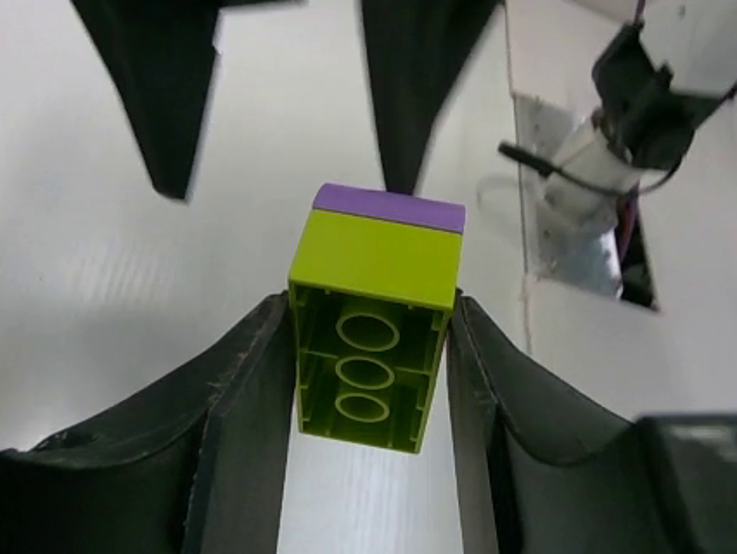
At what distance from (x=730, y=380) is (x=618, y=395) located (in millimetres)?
127

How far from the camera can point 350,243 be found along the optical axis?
134mm

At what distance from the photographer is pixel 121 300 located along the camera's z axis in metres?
0.391

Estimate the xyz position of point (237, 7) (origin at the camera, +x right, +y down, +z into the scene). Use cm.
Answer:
(-5.0, -10.2, 25.3)

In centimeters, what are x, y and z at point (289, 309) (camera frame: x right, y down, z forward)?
(-1.6, 0.6, 13.9)

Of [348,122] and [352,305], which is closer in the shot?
[352,305]

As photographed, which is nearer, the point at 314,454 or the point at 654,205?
the point at 314,454

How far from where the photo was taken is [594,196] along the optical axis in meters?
0.534

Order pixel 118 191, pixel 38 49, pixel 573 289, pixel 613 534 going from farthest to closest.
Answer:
1. pixel 573 289
2. pixel 38 49
3. pixel 118 191
4. pixel 613 534

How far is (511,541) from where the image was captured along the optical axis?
0.227ft

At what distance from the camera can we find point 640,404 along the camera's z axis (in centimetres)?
49.7

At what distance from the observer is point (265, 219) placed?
0.455m

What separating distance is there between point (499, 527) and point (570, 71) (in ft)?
2.228

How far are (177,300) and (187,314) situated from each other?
10 mm

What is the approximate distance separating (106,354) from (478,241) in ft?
0.912

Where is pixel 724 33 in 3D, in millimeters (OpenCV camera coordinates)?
(218, -149, 394)

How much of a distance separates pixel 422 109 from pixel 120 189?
0.929ft

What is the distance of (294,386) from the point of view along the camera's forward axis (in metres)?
0.150

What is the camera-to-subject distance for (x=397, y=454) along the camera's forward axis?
410mm

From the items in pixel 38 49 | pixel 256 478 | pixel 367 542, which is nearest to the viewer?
pixel 256 478

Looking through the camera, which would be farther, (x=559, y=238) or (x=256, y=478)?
(x=559, y=238)

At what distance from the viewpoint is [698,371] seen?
536 millimetres

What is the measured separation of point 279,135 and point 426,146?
31.0cm
